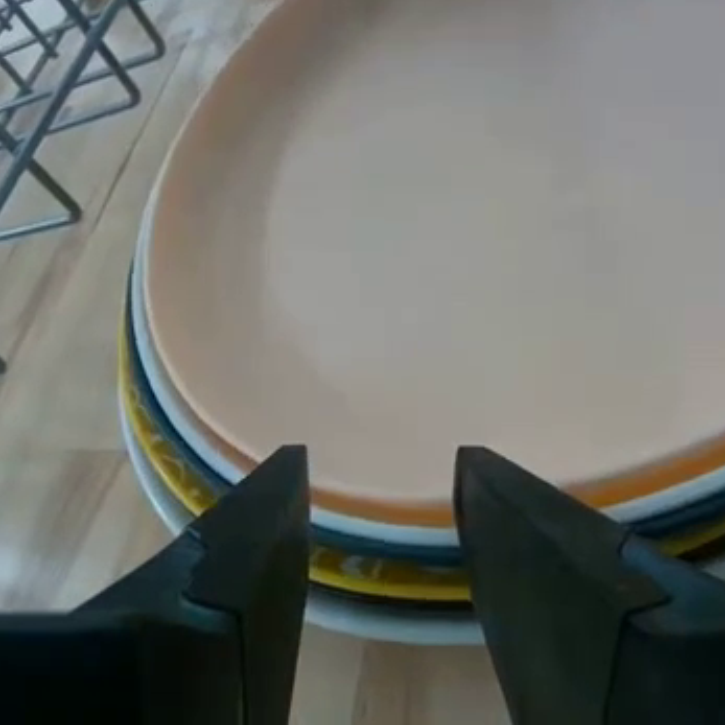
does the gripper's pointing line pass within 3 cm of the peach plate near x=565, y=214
no
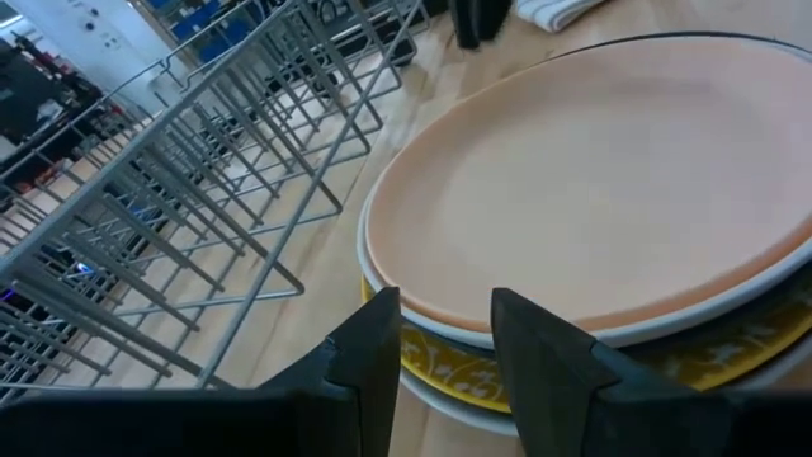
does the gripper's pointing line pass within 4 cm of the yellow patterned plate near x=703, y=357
no
